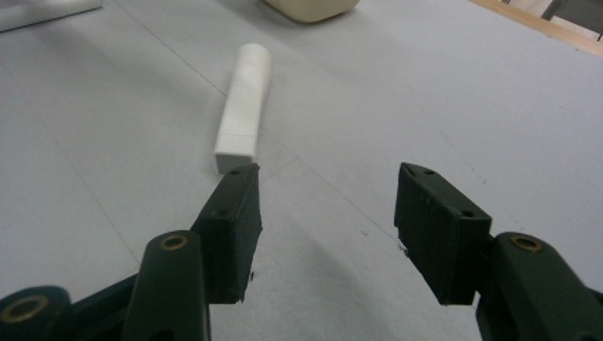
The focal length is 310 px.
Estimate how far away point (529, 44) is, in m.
0.283
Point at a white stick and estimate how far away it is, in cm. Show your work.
Location: (243, 107)
Edges: (226, 106), (261, 113)
Apparent size = √((261 - 226)² + (113 - 106)²) = 36 px
Actual size ≈ 1.9 cm
Distance from the camera = focal length × actual size / apparent size = 310 × 1.9 / 36 = 16.4 cm
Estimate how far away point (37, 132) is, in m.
0.165
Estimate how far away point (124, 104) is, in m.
0.185
